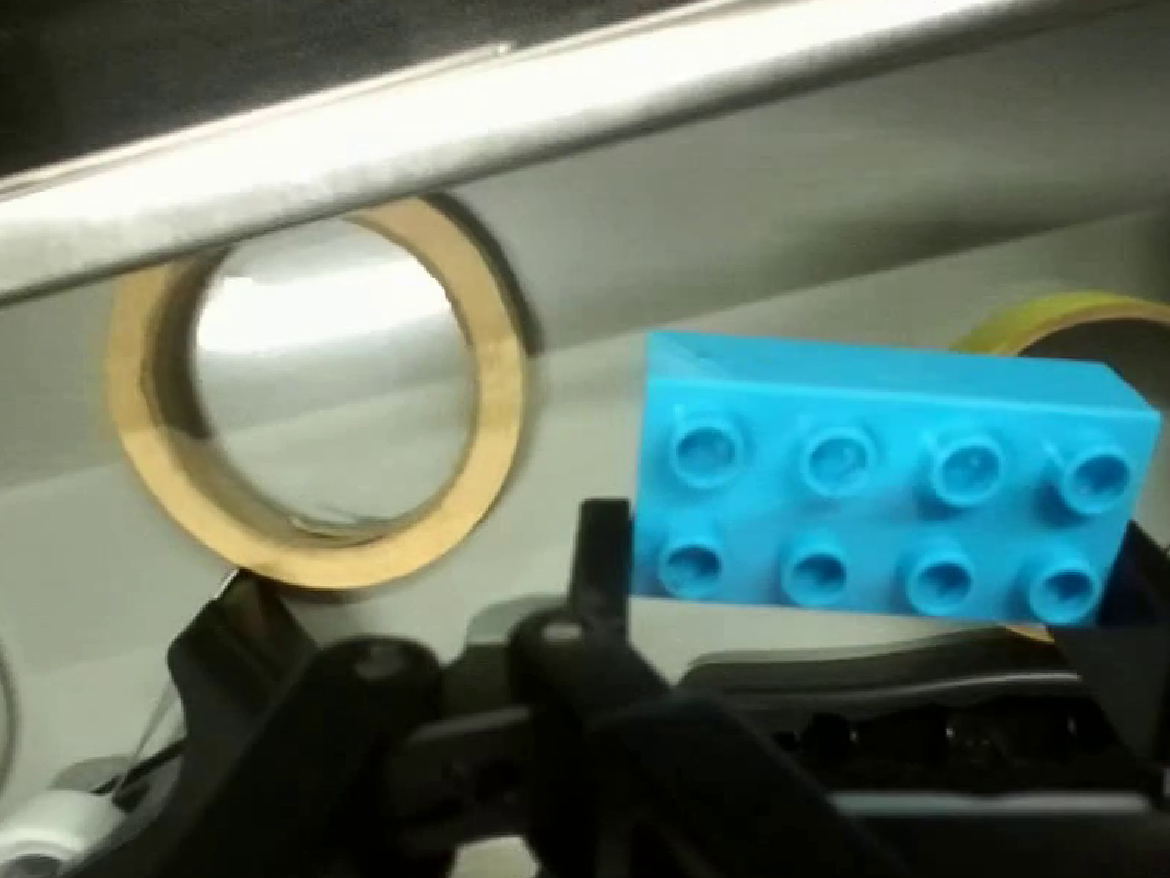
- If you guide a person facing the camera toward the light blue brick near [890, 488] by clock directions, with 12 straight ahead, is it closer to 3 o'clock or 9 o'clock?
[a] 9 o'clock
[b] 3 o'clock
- a
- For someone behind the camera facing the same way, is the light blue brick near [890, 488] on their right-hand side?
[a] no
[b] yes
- b
